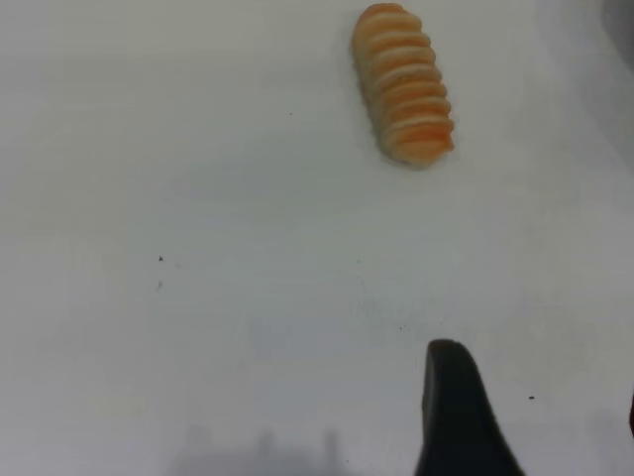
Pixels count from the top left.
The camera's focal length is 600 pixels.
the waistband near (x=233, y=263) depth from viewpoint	can't see any waistband
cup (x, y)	no cup visible
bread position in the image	(x=404, y=83)
